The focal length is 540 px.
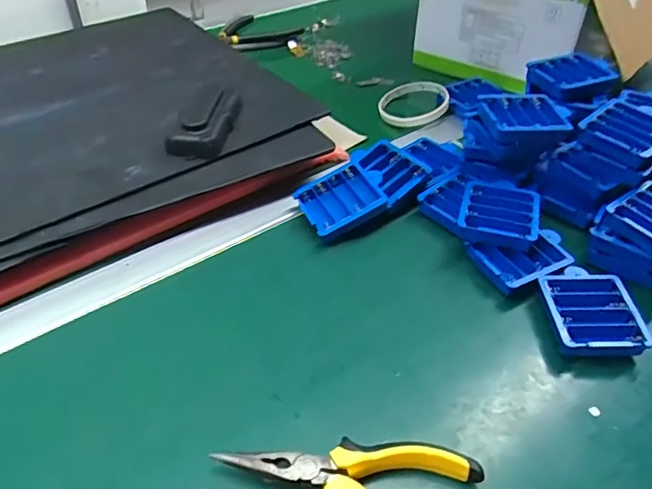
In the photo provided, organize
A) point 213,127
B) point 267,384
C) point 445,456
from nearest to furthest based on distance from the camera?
point 445,456, point 267,384, point 213,127

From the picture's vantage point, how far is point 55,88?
0.59 meters

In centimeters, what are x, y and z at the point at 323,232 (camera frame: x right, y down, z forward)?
(-0.2, -1.0, 47.5)

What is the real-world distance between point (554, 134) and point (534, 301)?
157mm

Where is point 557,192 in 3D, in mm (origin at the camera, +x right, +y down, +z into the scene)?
(219, -49, 512)

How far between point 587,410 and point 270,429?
0.704 feet

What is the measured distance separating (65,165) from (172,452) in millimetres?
286

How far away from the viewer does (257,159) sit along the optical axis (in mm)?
506

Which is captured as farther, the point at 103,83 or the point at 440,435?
the point at 103,83

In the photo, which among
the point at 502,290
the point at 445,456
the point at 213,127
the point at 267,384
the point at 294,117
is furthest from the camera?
the point at 294,117

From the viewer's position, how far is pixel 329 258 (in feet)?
1.59

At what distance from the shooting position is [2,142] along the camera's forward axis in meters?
0.51

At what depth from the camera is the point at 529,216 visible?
465mm

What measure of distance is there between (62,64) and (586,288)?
0.59m

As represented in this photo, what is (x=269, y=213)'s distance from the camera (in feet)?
1.62

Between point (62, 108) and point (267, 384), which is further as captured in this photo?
point (62, 108)

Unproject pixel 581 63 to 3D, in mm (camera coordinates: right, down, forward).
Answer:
(261, -185, 555)

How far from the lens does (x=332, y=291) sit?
1.476 ft

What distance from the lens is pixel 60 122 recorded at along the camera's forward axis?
543 millimetres

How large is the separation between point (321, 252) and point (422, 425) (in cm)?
18.4

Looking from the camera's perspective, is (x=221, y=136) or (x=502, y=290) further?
(x=221, y=136)

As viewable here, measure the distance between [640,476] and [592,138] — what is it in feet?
0.92

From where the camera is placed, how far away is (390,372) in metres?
0.39
